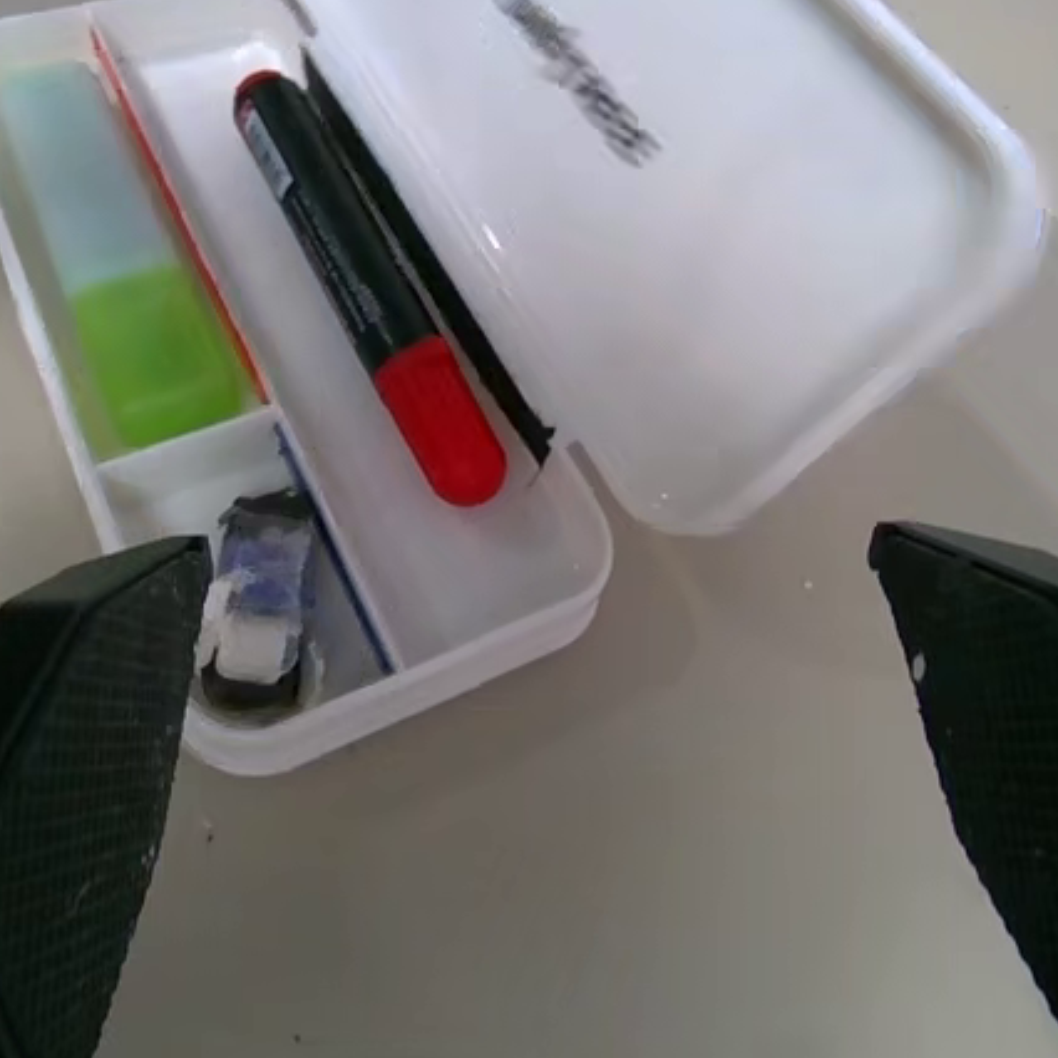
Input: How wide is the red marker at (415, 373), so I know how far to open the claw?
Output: roughly 17 mm
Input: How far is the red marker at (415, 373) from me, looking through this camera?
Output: Somewhere near 200 mm.
